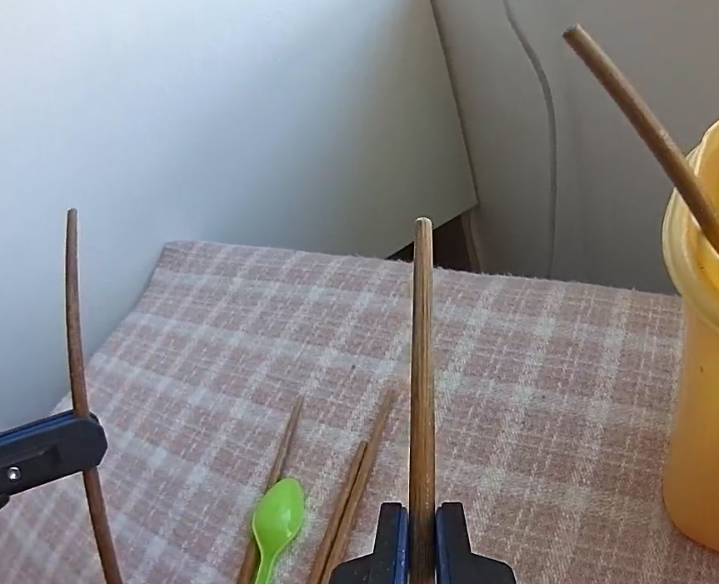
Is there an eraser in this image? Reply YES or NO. NO
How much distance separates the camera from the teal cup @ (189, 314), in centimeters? can't see any teal cup
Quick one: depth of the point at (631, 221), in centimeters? 37.6 centimetres
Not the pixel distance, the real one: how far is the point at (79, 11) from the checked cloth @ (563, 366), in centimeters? 42.8 centimetres
